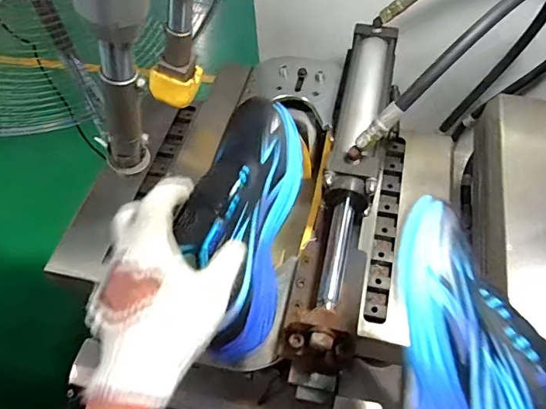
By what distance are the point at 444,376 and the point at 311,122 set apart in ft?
1.748

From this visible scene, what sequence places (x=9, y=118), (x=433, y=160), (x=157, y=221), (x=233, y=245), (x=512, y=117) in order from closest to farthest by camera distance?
(x=157, y=221) < (x=233, y=245) < (x=512, y=117) < (x=433, y=160) < (x=9, y=118)

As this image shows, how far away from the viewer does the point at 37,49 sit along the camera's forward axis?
0.964 m

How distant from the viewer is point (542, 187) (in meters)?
0.517

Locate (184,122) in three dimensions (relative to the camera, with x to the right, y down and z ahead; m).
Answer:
(-0.149, -0.139, 0.755)

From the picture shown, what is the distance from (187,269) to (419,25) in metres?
0.816

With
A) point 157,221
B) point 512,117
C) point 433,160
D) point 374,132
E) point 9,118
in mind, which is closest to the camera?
point 157,221

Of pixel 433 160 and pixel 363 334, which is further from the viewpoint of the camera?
pixel 433 160

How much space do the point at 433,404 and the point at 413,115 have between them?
81.1 cm

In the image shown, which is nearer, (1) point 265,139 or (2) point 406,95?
(1) point 265,139

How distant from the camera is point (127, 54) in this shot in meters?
0.407

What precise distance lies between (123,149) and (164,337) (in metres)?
0.261

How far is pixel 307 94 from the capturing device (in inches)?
29.61

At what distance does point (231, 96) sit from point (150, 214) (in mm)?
452

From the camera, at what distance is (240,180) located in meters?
0.410

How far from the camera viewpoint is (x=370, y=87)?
2.125ft

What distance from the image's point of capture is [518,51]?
675 millimetres

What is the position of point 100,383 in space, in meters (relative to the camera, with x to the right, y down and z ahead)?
(-0.123, 0.127, 0.319)

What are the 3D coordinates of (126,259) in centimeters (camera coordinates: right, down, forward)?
(-10.8, 4.1, 33.1)

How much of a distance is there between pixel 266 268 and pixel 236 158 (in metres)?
0.112

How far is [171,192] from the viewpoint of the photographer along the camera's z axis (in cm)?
36.2

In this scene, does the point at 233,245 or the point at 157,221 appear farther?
the point at 233,245

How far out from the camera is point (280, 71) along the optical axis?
78.1 cm
